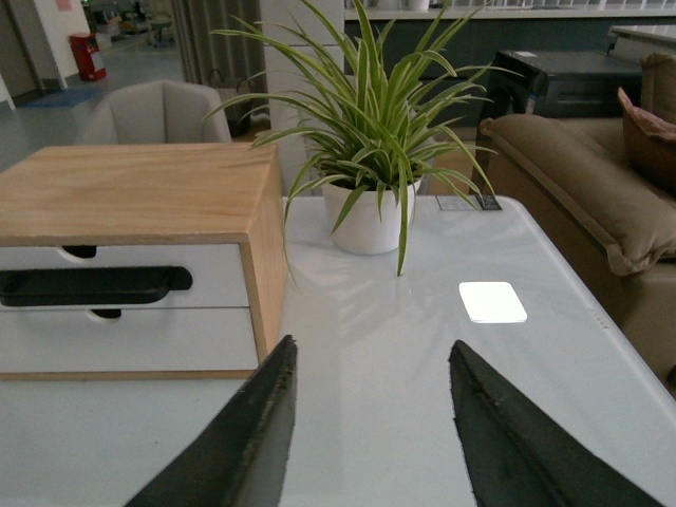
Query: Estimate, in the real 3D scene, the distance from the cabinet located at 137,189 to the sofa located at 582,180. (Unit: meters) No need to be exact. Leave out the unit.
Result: 1.18
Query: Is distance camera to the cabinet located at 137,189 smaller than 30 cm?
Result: no
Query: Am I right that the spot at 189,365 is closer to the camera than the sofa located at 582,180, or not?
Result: yes
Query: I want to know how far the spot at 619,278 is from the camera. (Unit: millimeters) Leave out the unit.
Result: 1001
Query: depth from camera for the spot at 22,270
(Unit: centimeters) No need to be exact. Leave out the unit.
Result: 42
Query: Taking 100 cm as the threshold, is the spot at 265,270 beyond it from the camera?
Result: no
